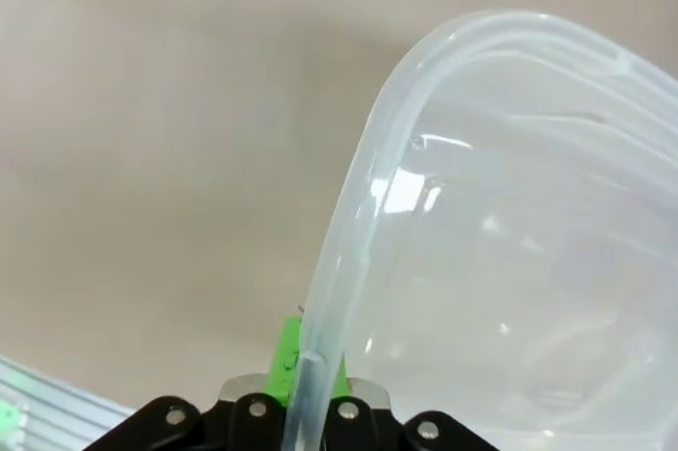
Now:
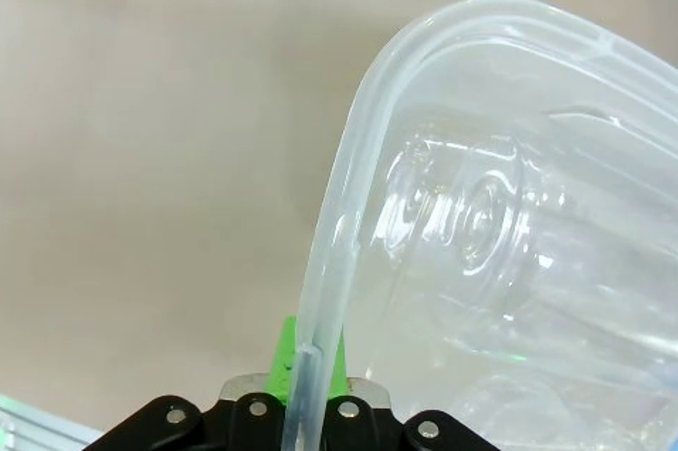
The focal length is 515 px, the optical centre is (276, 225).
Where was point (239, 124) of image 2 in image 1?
[268, 128]
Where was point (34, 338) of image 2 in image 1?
[66, 315]
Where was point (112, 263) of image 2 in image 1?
[146, 247]
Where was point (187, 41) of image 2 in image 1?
[226, 52]
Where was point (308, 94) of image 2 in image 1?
[330, 104]
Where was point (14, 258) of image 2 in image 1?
[53, 240]
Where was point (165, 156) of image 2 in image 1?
[200, 154]
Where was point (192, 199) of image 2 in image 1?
[222, 193]
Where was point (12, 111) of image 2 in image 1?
[60, 105]
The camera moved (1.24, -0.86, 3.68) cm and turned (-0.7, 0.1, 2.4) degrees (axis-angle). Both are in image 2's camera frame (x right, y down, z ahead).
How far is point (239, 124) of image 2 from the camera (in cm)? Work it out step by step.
In image 1: (268, 128)
Lens distortion: small
Corrected for the turn = (268, 128) rotated by (0.7, -0.1, -2.4) degrees = (263, 122)
Disparity in x = 263 − 239 = 24 px
Pixels from centre = 263 − 276 = -13 px
Depth = (focal length × move right − pixels from centre × move ahead) ÷ disparity = (515 × 1.24 − (-13) × 3.68) ÷ 24 = (638.6 − (-47.84)) ÷ 24 = 686.44 ÷ 24 = 28.6 cm
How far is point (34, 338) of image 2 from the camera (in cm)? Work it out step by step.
In image 1: (66, 315)
Lens distortion: too large to triangulate
Estimated depth ≈ 32.2 cm
